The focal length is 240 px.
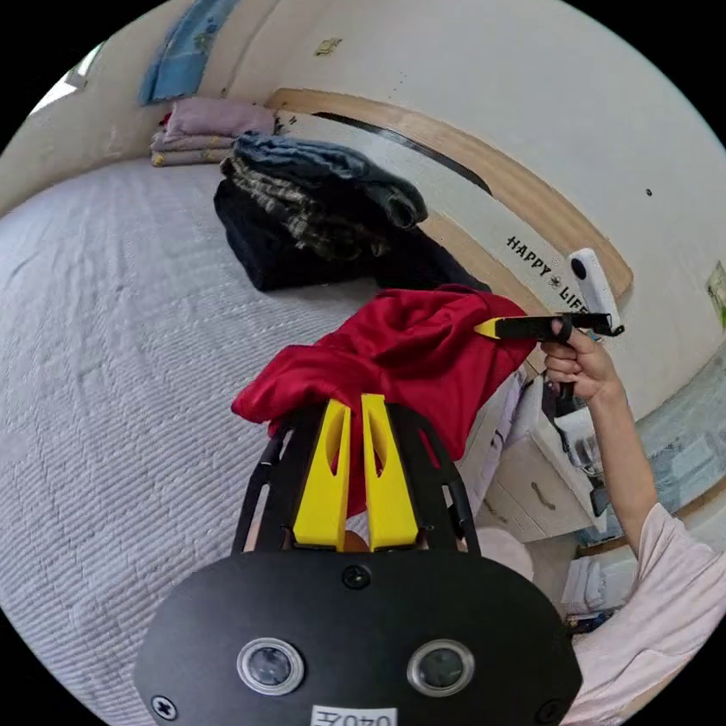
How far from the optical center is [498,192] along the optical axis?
0.808 meters

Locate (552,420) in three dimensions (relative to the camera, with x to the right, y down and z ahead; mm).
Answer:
(714, 200, 735)

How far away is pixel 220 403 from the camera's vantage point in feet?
1.097

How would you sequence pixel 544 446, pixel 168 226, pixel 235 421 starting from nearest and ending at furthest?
pixel 235 421 < pixel 168 226 < pixel 544 446

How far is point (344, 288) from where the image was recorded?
67.3cm

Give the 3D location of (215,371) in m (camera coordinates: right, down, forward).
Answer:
(-0.245, 0.010, 0.363)

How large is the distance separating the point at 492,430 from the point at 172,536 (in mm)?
709

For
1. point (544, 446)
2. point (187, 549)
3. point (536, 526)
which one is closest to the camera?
point (187, 549)

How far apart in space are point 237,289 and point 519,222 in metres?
1.067

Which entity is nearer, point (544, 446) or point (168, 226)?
point (168, 226)

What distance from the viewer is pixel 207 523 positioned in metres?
0.223

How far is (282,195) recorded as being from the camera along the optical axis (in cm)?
45.9

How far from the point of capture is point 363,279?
29.51 inches

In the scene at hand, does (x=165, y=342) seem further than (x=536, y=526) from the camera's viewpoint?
No

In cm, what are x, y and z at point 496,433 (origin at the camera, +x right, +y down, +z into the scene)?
(36.7, 18.7, 59.0)

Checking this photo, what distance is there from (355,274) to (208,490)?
0.656 m

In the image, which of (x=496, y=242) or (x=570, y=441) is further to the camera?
(x=496, y=242)

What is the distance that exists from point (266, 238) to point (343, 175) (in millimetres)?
232

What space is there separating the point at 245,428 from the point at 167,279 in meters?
0.412

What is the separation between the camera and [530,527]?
2.603 ft

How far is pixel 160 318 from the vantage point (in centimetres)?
37.3

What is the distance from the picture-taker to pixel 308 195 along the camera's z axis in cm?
43.1

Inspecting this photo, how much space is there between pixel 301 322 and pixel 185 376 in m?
0.264
